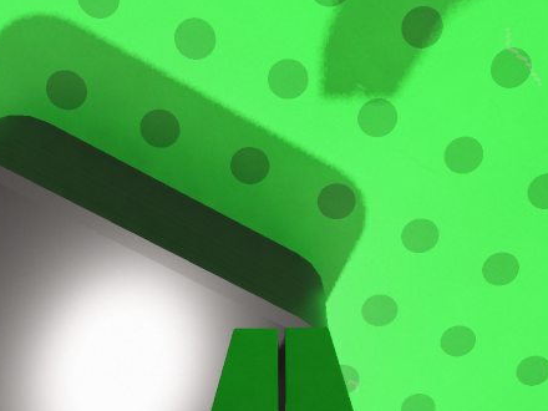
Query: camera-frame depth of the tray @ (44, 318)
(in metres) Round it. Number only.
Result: 0.17
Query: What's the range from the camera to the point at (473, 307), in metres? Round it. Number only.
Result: 0.17
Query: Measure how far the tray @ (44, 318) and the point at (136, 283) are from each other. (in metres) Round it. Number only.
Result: 0.02
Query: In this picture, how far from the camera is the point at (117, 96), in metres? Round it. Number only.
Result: 0.15
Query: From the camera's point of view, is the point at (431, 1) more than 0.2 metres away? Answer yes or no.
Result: no
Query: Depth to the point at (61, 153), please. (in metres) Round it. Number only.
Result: 0.14
